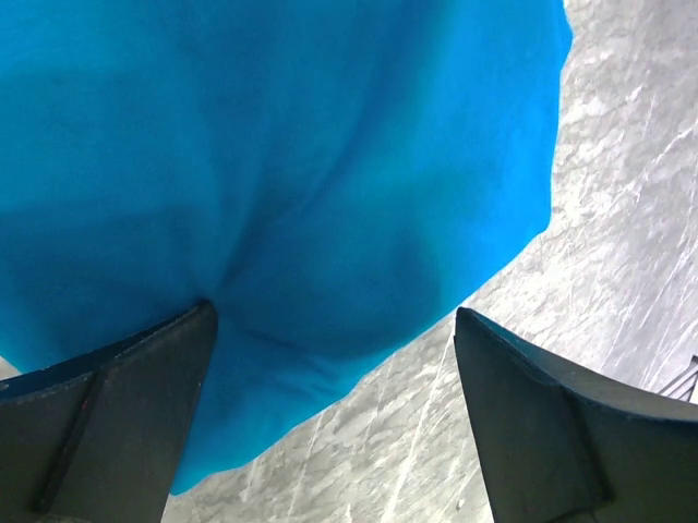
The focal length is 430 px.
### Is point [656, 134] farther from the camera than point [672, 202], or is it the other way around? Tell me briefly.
Point [672, 202].

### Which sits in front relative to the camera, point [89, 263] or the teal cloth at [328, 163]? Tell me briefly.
Point [89, 263], it seems.

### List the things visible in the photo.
blue cloth, two dark gripper fingers, gray scuffed surface

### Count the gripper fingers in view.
two

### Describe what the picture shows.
A gripper's two dark fingers are over a blue cloth lying on a gray, streaked surface.

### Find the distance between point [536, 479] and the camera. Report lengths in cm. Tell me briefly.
Maybe 8.4 cm.

